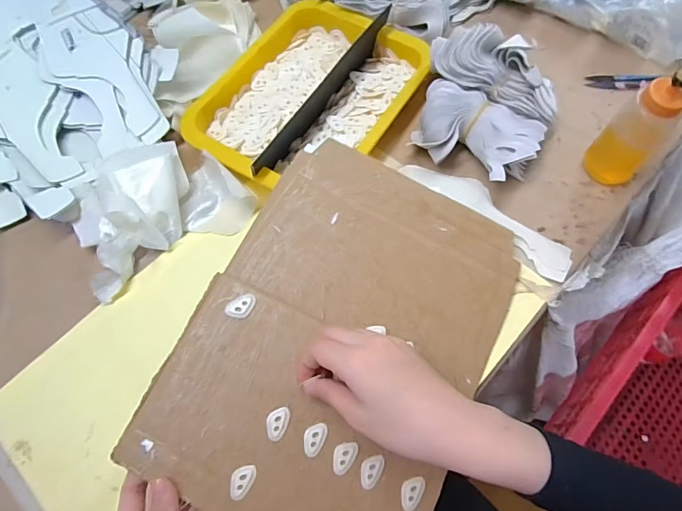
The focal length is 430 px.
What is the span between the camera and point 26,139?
1.549 ft

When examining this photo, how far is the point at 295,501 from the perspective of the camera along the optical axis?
32.7 centimetres

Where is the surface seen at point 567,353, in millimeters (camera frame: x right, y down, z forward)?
(278, 121, 524)

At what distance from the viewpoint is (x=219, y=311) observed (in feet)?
1.177

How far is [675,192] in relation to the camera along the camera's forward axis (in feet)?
1.983

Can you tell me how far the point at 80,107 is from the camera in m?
0.501

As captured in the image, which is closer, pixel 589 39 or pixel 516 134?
pixel 516 134

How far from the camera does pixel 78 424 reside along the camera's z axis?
0.372 meters

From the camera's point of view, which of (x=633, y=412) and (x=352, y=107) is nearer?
(x=352, y=107)

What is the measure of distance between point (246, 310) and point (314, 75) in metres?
0.301

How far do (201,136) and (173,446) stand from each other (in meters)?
0.299

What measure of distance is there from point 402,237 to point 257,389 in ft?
0.598

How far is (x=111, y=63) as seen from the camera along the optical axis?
1.597 feet

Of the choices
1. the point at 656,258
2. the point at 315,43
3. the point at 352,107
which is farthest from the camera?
the point at 656,258

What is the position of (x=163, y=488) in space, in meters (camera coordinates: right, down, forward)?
(-0.130, 0.171, 0.319)

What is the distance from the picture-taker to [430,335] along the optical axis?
377 mm

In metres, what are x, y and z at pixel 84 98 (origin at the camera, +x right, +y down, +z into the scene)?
(-0.294, -0.181, 0.501)

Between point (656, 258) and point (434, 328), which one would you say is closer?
point (434, 328)

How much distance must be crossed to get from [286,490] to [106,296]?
0.807ft

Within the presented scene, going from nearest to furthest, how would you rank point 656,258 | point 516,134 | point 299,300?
point 299,300
point 516,134
point 656,258

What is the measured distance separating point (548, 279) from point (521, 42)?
0.786 feet

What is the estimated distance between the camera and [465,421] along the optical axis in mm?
275

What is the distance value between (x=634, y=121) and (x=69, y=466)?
56.8 cm
